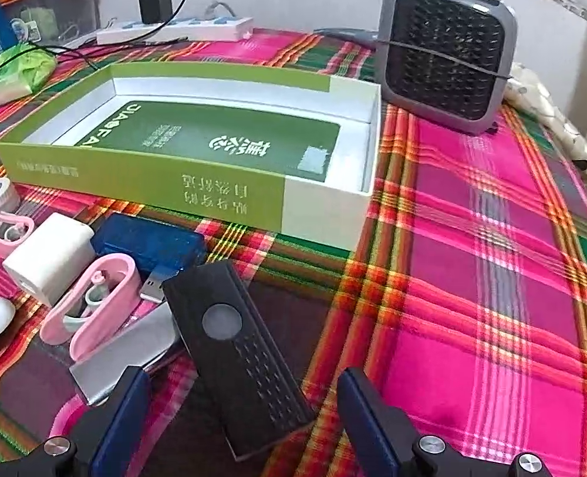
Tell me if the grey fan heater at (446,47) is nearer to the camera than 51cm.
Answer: yes
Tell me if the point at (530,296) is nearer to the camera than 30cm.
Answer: yes
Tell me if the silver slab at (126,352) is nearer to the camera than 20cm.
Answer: yes
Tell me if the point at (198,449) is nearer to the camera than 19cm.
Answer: yes
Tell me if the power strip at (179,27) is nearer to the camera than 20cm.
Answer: no
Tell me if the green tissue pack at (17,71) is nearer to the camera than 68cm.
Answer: yes
